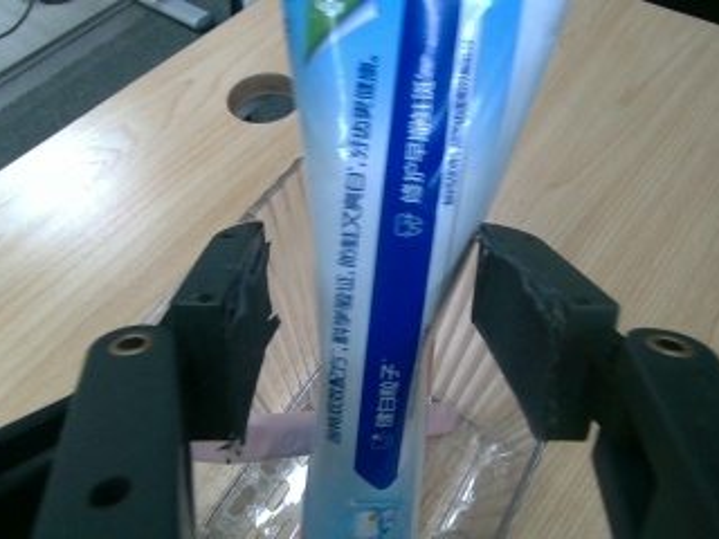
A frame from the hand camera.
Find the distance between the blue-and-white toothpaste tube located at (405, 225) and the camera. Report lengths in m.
The depth is 0.083 m.
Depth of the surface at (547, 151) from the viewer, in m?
Estimated at 0.291 m.
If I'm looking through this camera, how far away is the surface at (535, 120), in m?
Around 0.305 m.
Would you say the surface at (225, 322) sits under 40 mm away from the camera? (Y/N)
N
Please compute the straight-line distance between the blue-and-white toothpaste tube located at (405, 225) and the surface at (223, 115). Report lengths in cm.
Just about 26.3 cm.
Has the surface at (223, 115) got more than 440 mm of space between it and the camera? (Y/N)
N
